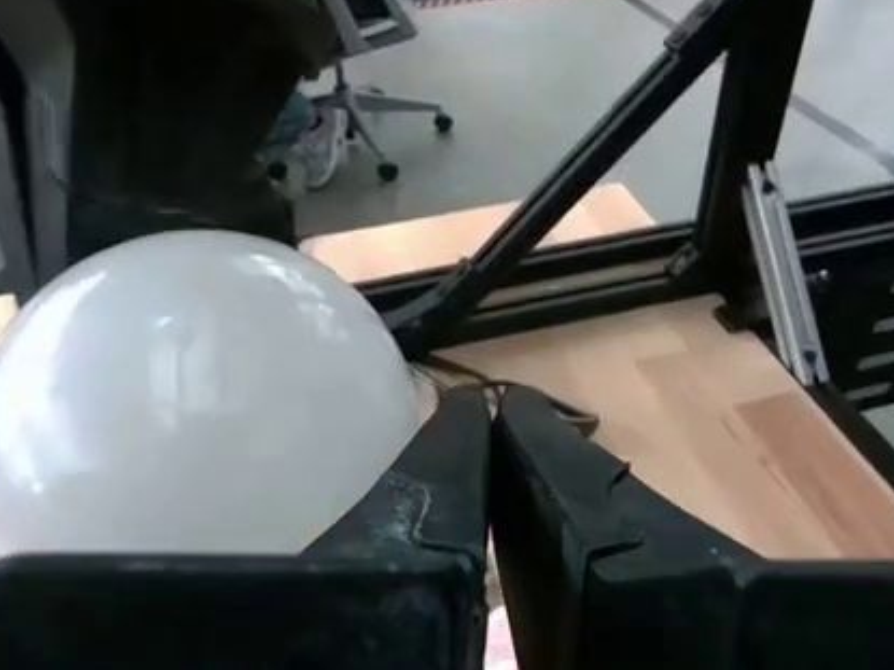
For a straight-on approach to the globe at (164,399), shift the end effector 46 mm left and 9 mm up.
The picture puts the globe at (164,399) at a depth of 97 mm.
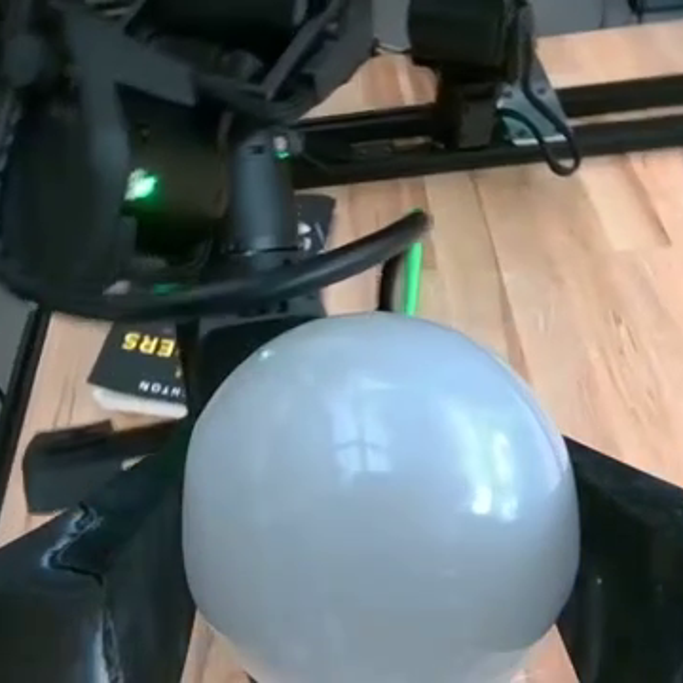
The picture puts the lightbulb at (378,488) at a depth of 74 mm.
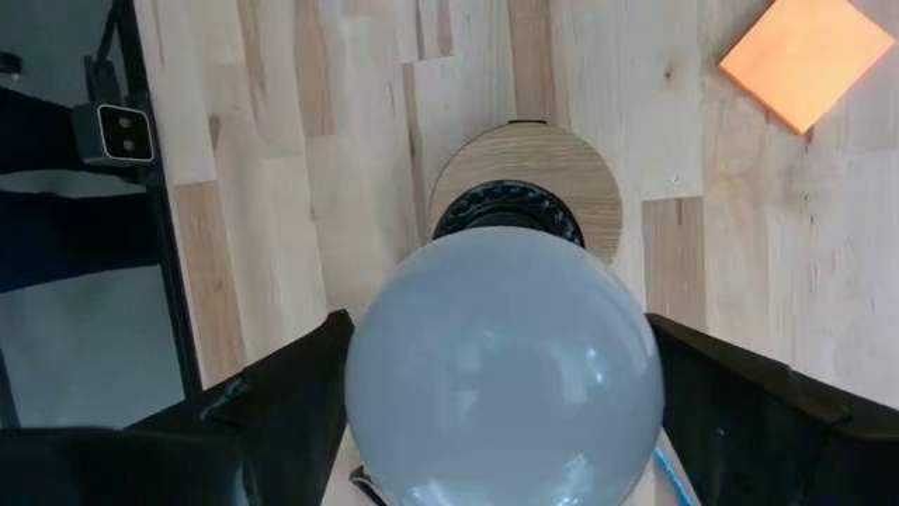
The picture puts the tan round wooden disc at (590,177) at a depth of 316 mm.
